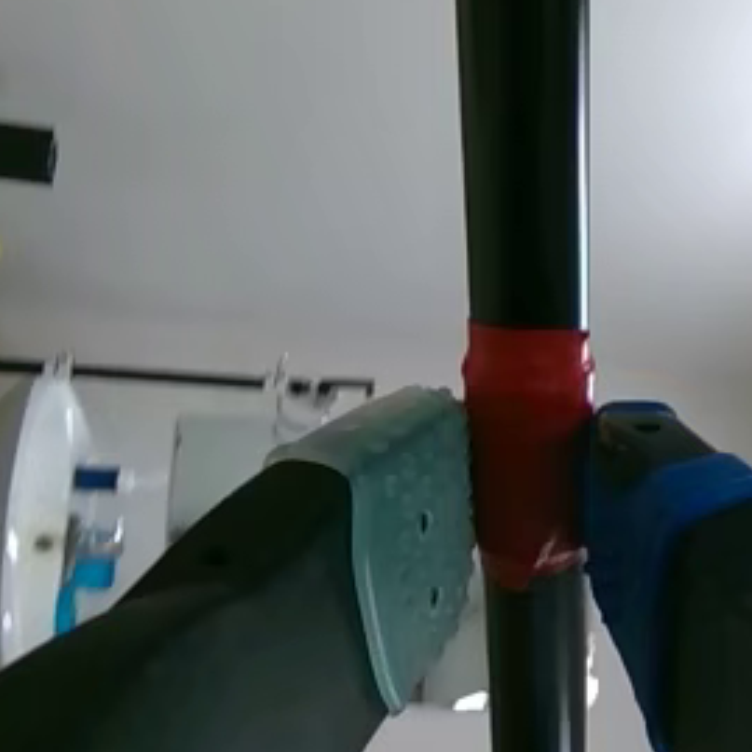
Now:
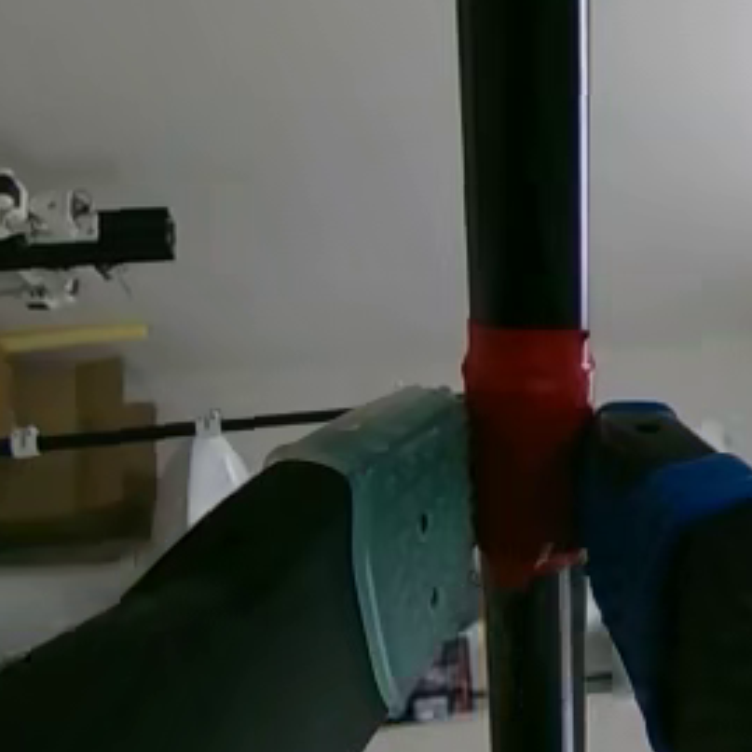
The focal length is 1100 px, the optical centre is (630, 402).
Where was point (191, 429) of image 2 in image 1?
[36, 368]
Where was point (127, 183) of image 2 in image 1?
[13, 96]
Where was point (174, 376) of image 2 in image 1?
[20, 306]
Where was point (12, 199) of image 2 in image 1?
out of view
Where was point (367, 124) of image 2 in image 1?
[287, 86]
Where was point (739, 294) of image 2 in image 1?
[626, 328]
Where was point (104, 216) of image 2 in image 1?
out of view
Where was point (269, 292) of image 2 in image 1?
[145, 238]
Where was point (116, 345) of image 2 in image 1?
out of view
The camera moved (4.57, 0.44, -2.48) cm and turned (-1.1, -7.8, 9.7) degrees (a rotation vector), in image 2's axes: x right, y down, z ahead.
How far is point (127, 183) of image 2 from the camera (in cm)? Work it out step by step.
Same point in image 1: (13, 96)
Lens distortion: too large to triangulate
Depth ≈ 170.8 cm
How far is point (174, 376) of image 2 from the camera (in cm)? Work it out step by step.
Same point in image 1: (20, 306)
Lens distortion: too large to triangulate
Depth ≈ 238.6 cm
